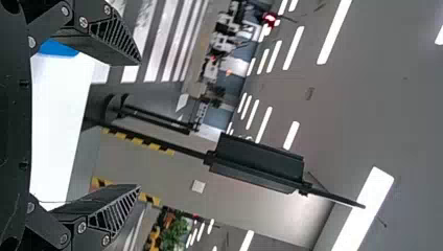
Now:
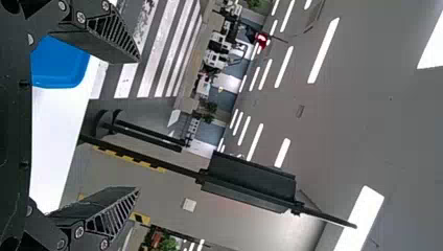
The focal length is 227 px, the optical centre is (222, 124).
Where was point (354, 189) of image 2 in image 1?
[363, 172]
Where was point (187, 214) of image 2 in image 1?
[197, 196]
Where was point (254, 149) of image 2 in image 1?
[262, 132]
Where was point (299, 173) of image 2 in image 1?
[307, 155]
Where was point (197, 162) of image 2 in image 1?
[206, 144]
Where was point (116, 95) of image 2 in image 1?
[123, 79]
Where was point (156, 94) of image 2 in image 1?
[163, 78]
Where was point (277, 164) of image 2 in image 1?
[285, 147]
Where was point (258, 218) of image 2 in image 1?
[266, 199]
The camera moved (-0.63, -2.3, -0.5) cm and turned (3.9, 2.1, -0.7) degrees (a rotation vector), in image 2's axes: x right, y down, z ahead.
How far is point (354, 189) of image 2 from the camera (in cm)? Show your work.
In image 1: (363, 172)
Lens distortion: small
Corrected for the turn = (363, 172) rotated by (-3.9, -2.1, 0.7) degrees = (353, 189)
Parallax in x = 353 - 354 = -1 px, too small to triangulate
Depth ≈ 228.4 cm
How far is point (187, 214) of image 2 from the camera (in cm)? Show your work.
In image 1: (197, 196)
Lens distortion: small
Corrected for the turn = (197, 196) rotated by (-3.9, -2.1, 0.7) degrees = (187, 213)
Parallax in y = 213 - 214 = -1 px, too small to triangulate
Depth ≈ 237.8 cm
